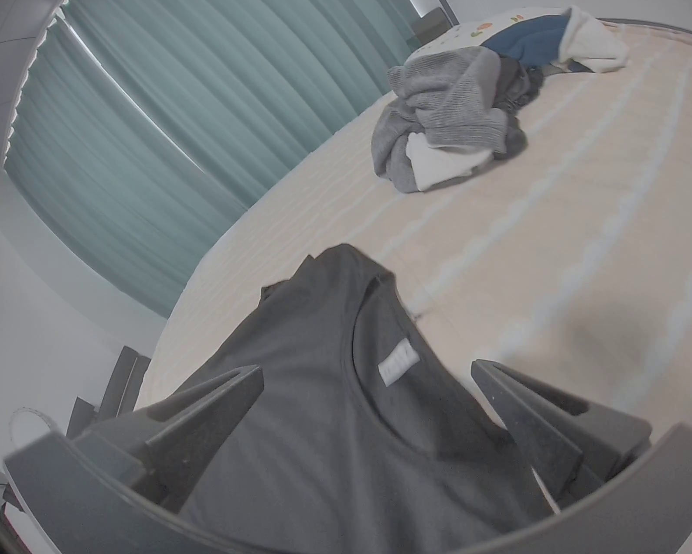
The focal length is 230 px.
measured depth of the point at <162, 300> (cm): 194.1
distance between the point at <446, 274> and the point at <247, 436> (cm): 25.8
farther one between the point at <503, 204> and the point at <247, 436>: point at <247, 436>
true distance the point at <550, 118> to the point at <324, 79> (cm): 133.4
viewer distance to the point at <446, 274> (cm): 17.8
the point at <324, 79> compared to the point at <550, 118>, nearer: point at <550, 118>
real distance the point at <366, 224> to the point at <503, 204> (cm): 17.2
